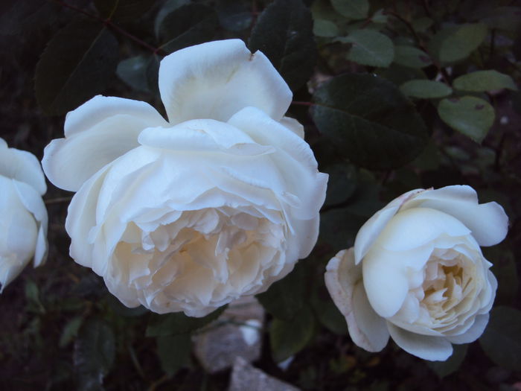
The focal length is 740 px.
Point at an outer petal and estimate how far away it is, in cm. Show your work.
Position in the image: (220, 83)
Edge pixels: (159, 80), (287, 86)
Apparent size = √((287 - 159)² + (86 - 80)²) = 128 px
Physical size ≈ 4.4 cm
Distance = focal length × physical size / apparent size = 740 × 4.4 / 128 = 25.4 cm
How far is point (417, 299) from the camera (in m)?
0.28
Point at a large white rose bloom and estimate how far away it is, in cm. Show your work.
Position in the image: (190, 182)
Edge pixels: (80, 263), (290, 100)
Apparent size = √((290 - 80)² + (263 - 100)²) = 266 px
Physical size ≈ 9.1 cm
Distance = focal length × physical size / apparent size = 740 × 9.1 / 266 = 25.3 cm
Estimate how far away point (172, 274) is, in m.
0.27
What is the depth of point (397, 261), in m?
0.28
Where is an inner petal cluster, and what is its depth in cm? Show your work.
Position in the image: (199, 258)
Edge pixels: (109, 271), (283, 243)
Apparent size = √((283 - 109)² + (271 - 243)²) = 176 px
Physical size ≈ 6.3 cm
Distance = focal length × physical size / apparent size = 740 × 6.3 / 176 = 26.5 cm
